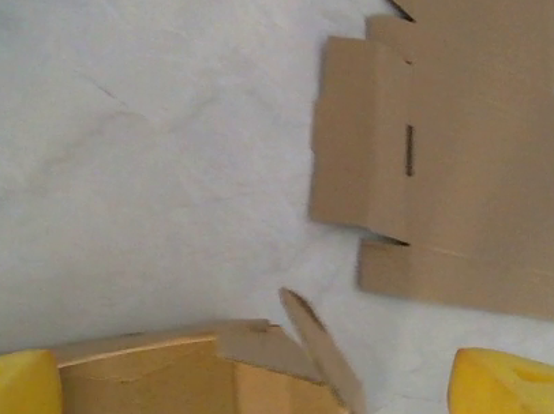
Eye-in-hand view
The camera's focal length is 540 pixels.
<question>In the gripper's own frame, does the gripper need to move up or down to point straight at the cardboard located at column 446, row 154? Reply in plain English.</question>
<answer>Go down.</answer>
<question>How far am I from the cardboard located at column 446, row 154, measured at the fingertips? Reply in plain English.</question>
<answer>Distance from the fingertips to the cardboard located at column 446, row 154: 36.4cm.</answer>
